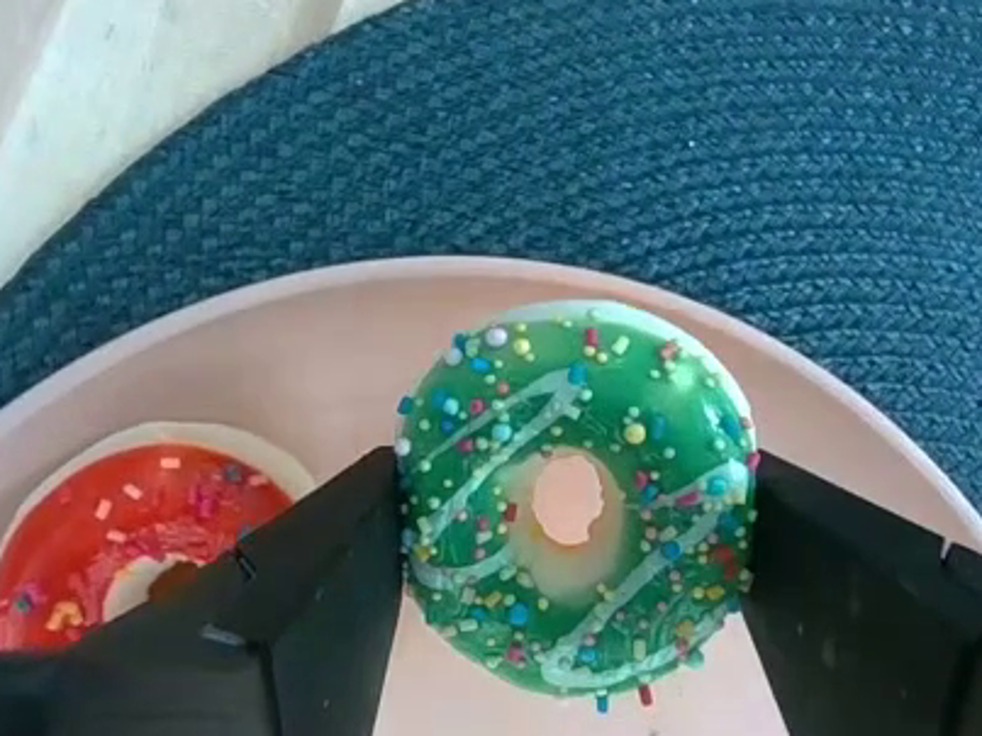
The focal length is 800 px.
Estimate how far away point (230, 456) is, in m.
0.113
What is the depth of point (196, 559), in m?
0.108
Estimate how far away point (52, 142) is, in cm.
13.6
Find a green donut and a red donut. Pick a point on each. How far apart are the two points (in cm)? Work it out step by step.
Green donut: pixel (576, 378), depth ≈ 9.2 cm
Red donut: pixel (154, 500), depth ≈ 10.7 cm
Difference in the image plane ≈ 5.8 cm
Depth difference = 10.7 − 9.2 = 1.5 cm
Total distance = √(difference in the image plane² + depth difference²) = √(5.8² + 1.5²) = 6.0 cm
